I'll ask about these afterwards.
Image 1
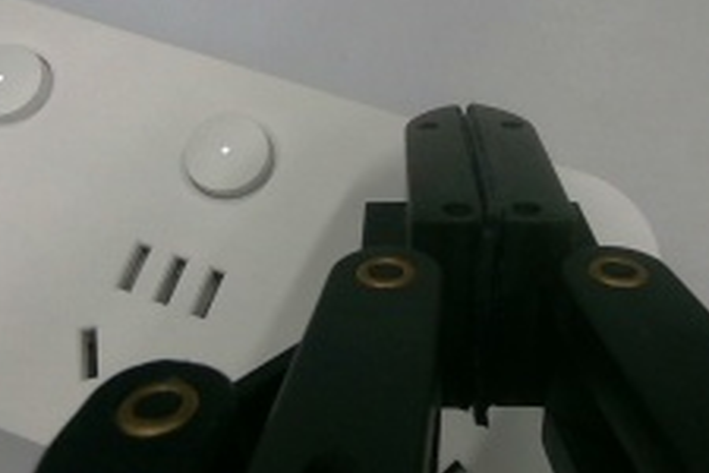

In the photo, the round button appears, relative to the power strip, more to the right.
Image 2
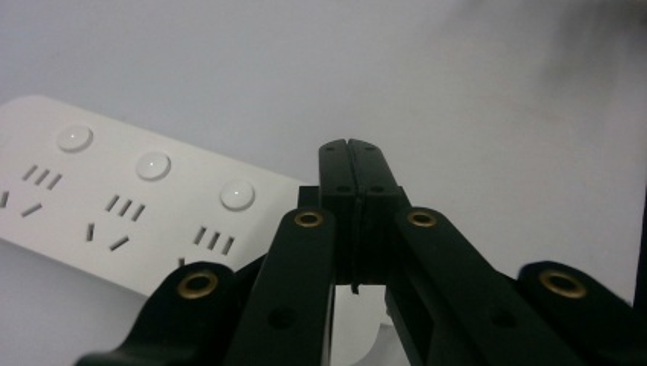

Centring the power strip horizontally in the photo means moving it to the right.
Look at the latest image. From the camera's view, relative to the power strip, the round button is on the right.
